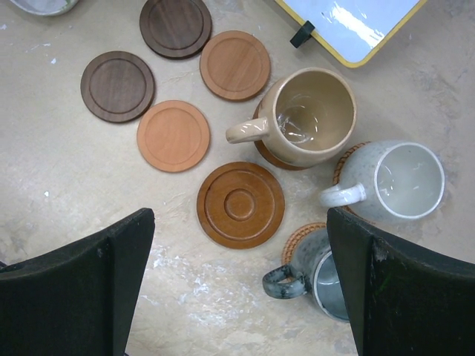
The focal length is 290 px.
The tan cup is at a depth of 37 centimetres.
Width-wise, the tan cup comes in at 10 centimetres.
